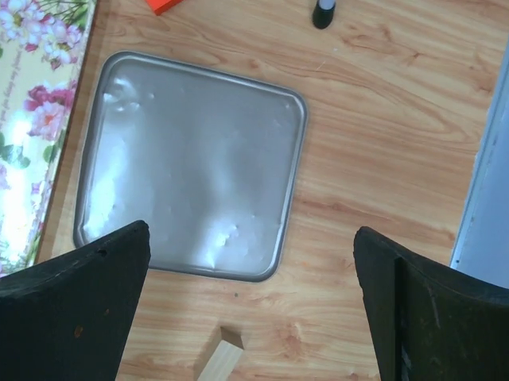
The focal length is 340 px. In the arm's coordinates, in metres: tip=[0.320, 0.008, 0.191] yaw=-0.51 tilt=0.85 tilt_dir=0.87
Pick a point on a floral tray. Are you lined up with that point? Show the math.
Floral tray: pixel (9, 44)
Spot straight below the gripper: (220, 199)
Offset right in the picture ≈ -0.171 m
Offset up in the picture ≈ 0.131 m
Picture right, in the arm's axes = (cos(yaw), sin(yaw)) = (cos(-0.51), sin(-0.51)) = (0.873, -0.488)
Picture up, in the arm's axes = (-sin(yaw), cos(yaw)) = (0.488, 0.873)
Move = offset right · picture right + offset up · picture up = -0.171 · (0.873, -0.488) + 0.131 · (0.488, 0.873) = (-0.085, 0.198) m
New position = tip + move = (0.320, 0.008) + (-0.085, 0.198) = (0.235, 0.206) m
Length of the move = √((-0.085)² + 0.198²) = 0.215 m
Lined up (within 0.02 m)? 0.215 ≥ 0.02, so no
